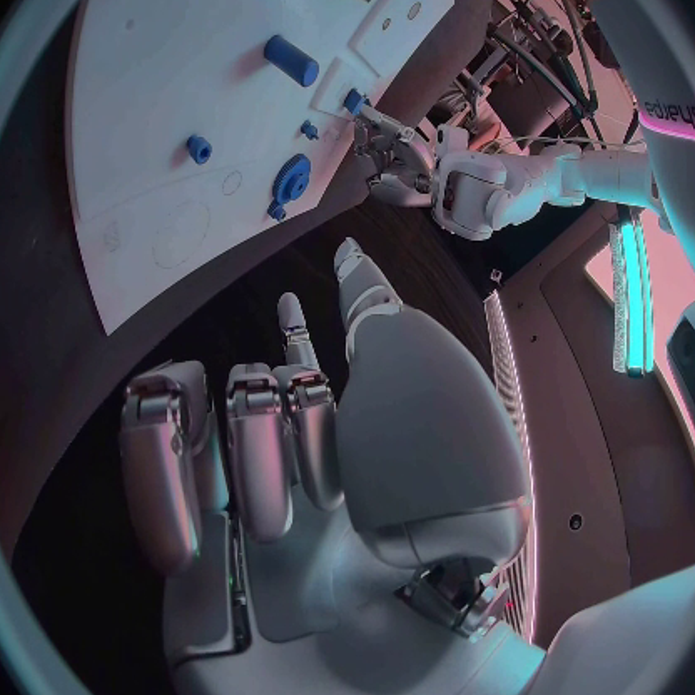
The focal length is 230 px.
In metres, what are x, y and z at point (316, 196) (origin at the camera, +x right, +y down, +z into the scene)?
(-0.059, -0.226, 0.383)

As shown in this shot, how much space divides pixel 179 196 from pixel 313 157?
0.203 metres

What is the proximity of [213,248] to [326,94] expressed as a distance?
18.6 cm

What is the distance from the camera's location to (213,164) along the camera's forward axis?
0.436 feet

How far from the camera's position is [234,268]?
0.324 metres

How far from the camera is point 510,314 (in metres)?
2.151

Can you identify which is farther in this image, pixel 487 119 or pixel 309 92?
pixel 487 119

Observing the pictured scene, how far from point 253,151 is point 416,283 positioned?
5.345 feet

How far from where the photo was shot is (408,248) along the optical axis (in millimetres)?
1810

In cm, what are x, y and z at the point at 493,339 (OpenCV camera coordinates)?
(160.8, -6.1, 216.8)

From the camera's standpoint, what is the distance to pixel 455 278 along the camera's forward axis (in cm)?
229.1

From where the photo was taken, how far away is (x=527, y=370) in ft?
5.104

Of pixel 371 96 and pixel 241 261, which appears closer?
pixel 371 96

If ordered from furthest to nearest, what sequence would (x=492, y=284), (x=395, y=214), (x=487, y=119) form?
1. (x=492, y=284)
2. (x=395, y=214)
3. (x=487, y=119)

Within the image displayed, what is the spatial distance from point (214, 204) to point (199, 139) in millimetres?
89

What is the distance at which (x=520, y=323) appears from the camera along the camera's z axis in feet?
6.335

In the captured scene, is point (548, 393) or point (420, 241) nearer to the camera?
point (548, 393)

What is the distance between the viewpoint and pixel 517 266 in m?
2.401

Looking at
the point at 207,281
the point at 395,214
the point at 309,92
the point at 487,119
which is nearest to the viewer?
the point at 309,92

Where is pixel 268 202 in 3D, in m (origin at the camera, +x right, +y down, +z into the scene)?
(-0.106, -0.153, 0.265)

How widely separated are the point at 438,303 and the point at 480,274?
1336 millimetres

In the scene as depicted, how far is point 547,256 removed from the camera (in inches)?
80.95

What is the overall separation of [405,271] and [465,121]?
1035 millimetres
